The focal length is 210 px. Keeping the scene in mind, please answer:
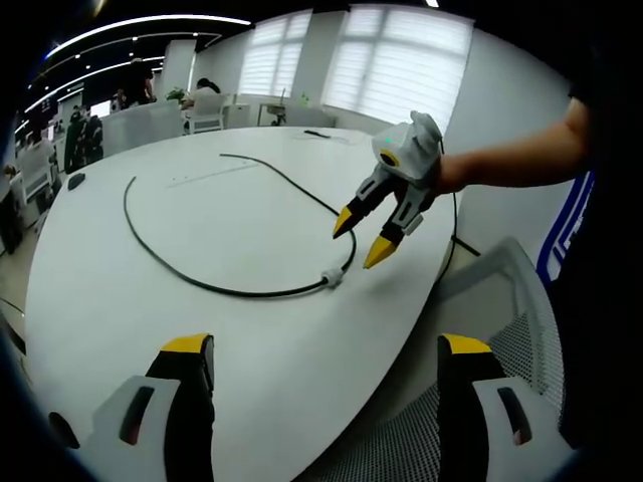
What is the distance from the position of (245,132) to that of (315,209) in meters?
0.85

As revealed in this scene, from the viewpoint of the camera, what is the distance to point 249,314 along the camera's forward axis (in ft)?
0.77

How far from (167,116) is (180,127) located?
10.4 cm

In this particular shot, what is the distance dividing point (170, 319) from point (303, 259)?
0.706ft

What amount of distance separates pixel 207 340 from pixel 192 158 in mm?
716

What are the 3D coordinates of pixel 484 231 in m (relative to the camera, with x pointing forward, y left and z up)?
(1.953, -1.850, 0.142)

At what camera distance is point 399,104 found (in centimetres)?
209.0

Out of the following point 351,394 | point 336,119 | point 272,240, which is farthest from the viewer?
point 336,119

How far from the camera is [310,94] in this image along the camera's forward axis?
2.73 m

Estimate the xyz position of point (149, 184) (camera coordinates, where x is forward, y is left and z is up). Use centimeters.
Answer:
(40.3, 46.4, 15.7)

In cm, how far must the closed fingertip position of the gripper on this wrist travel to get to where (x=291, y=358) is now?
11.6

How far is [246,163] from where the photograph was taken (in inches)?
23.90

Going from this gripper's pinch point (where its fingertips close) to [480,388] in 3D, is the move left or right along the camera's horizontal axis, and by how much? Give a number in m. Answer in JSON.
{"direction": "right", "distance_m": 0.055}

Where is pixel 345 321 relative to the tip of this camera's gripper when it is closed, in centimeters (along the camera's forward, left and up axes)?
(14.2, -2.2, -4.1)

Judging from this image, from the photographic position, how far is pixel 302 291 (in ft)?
0.89

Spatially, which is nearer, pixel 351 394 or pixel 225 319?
pixel 351 394

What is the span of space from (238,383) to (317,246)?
0.25 m

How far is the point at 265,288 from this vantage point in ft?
0.89

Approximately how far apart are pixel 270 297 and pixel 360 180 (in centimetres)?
55.0

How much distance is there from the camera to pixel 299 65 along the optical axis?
2.59 meters

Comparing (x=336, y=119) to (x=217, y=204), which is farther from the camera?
(x=336, y=119)

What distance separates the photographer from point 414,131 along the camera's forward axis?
7.76 inches

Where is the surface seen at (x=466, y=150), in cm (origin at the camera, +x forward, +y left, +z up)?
(178.5, -155.4, 102.6)

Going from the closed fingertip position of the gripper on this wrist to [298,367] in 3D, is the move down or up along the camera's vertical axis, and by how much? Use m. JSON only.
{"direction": "down", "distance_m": 0.072}

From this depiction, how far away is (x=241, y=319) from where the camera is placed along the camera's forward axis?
22.5 centimetres

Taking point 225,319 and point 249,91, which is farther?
point 249,91

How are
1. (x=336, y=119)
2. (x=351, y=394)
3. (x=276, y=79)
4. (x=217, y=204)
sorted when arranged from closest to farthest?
(x=351, y=394), (x=217, y=204), (x=336, y=119), (x=276, y=79)
